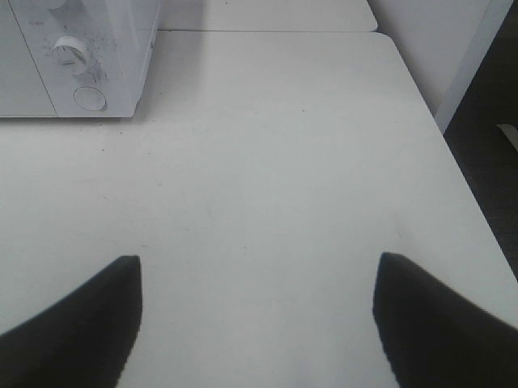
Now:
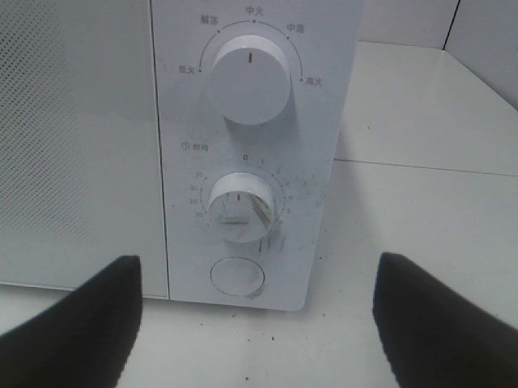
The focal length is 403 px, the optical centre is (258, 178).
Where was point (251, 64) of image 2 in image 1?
out of view
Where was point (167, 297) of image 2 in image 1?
[56, 115]
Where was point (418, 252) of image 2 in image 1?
[224, 84]
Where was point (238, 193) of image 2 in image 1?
[63, 46]
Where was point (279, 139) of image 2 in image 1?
[78, 15]
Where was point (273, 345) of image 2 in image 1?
[120, 136]
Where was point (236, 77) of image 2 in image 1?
out of view
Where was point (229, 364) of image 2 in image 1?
[94, 145]
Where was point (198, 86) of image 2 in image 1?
out of view
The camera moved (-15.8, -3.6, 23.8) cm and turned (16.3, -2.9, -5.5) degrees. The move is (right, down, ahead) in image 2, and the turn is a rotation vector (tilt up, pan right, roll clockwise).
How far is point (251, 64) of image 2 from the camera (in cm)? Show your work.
Match in image 1: out of view, so can't triangulate
Depth ≈ 17.4 cm
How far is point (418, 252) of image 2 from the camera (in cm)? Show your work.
Match in image 1: (224, 84)
Lens distortion: small
Without the rotation = (224, 84) rotated by (-16.3, 2.9, 5.5) degrees = (249, 199)
Parallax in x = 249 - 418 = -169 px
Pixels from centre = 249 - 258 = -9 px
Depth = (focal length × move right - pixels from centre × move ahead) / parallax = (403 × (-15.8) - (-9) × 23.8) / (-169) = (-6367.4 - (-214.2)) / (-169) = -6153.2 / (-169) = 36.4 cm
